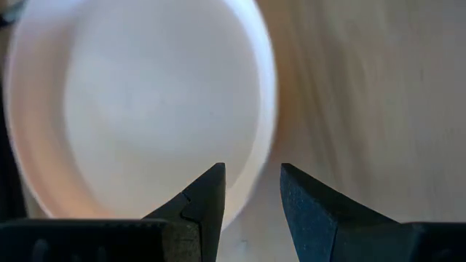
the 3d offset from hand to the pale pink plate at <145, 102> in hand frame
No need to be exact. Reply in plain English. Go 7 centimeters left, 2 centimeters up and 5 centimeters forward.
